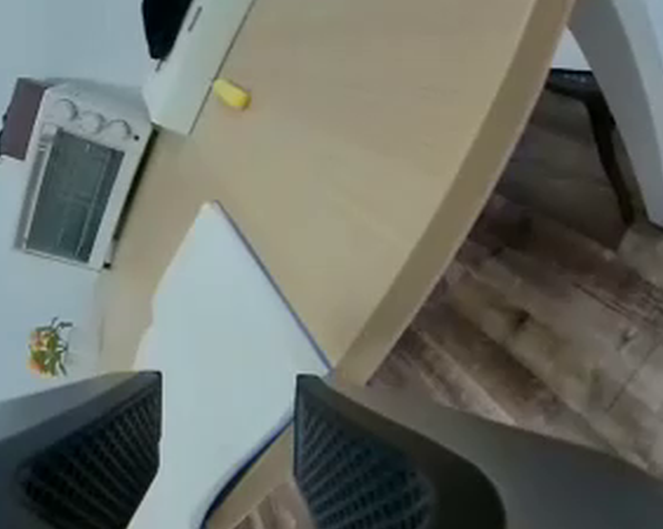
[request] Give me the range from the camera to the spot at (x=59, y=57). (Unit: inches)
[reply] 25.8
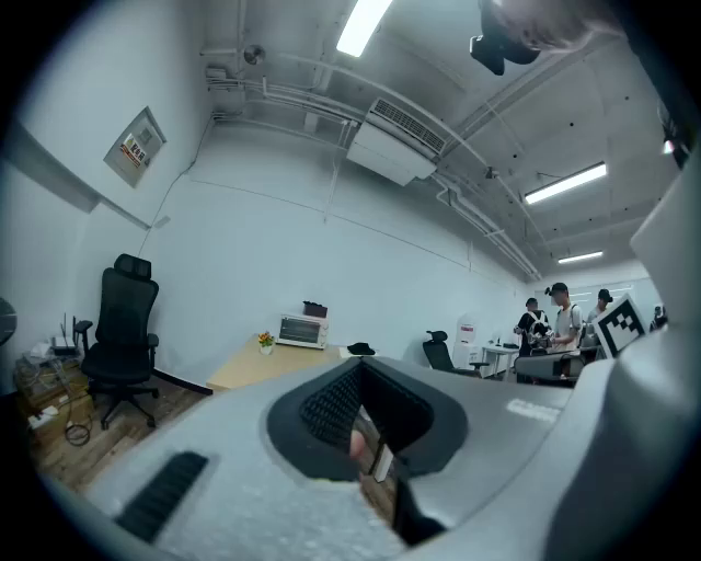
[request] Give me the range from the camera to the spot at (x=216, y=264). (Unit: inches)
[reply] 51.1
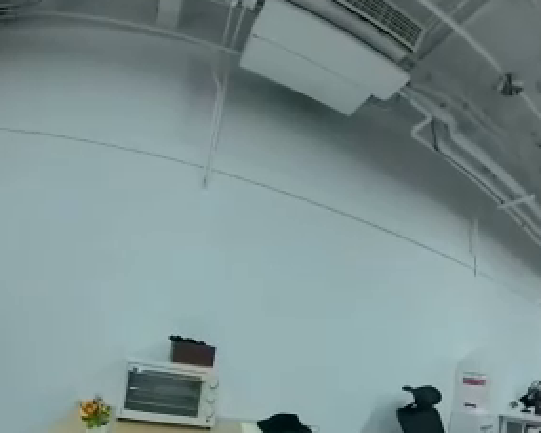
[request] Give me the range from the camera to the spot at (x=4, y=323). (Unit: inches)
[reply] 39.1
